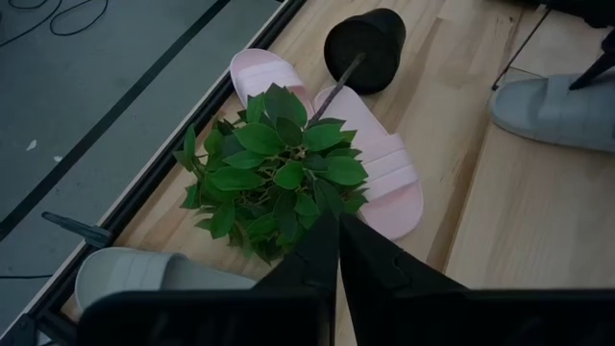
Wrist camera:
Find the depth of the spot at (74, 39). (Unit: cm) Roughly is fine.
181 cm
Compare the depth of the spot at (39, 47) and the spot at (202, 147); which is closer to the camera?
The spot at (202, 147)
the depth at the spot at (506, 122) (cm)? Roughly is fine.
42 cm
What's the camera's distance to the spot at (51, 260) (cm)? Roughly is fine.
127 cm
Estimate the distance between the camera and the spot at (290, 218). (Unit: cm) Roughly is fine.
28 cm
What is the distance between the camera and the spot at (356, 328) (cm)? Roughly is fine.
8 cm
